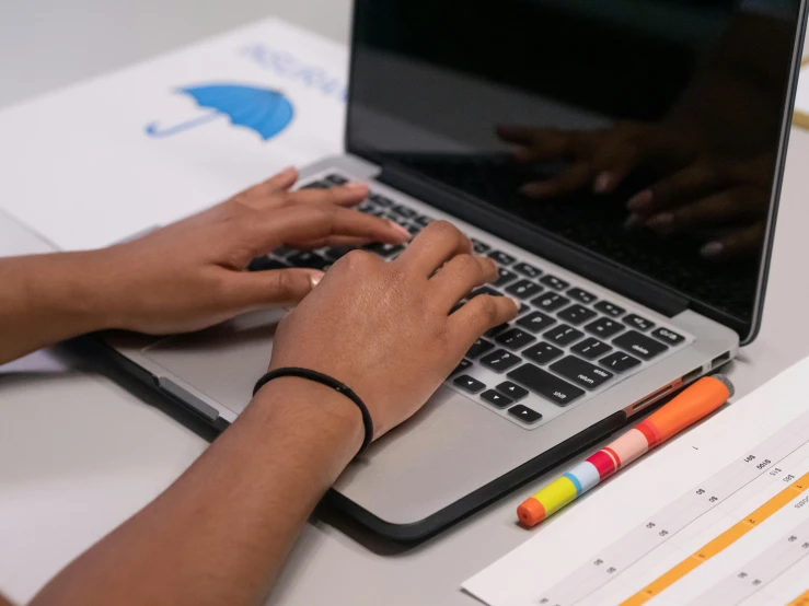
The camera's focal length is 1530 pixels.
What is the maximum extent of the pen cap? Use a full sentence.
The overall length of the pen cap works out to 46 millimeters.
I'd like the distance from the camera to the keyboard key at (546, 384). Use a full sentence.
The keyboard key at (546, 384) has a depth from the camera of 810 millimeters.
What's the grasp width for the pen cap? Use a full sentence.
The pen cap has a width of 17 millimeters.
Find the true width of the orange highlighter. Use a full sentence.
The real-world width of the orange highlighter is close to 13 millimeters.
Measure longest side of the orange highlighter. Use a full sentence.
Based on the photo, the length of the orange highlighter is estimated at 127 millimeters.
